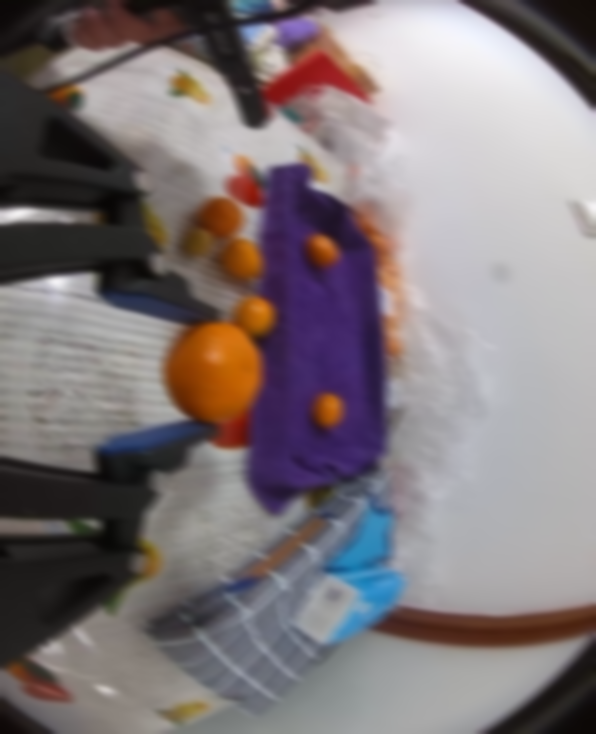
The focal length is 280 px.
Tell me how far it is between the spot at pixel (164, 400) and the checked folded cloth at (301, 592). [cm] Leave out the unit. 24.3
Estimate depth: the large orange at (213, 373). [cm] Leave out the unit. 10.2
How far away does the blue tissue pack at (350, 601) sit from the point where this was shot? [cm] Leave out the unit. 21.7
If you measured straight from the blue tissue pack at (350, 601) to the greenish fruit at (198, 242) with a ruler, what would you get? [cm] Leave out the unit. 37.0
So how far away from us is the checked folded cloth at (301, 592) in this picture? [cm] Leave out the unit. 23.3
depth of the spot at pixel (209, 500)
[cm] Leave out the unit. 20.4
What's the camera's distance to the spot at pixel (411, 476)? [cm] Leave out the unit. 42.1
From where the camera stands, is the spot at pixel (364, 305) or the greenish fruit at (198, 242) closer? greenish fruit at (198, 242)
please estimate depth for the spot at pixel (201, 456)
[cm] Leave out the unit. 20.5
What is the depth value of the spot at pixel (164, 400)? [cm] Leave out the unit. 18.9
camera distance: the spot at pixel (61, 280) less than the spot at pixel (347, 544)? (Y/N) Y
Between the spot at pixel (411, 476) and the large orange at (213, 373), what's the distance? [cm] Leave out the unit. 43.8
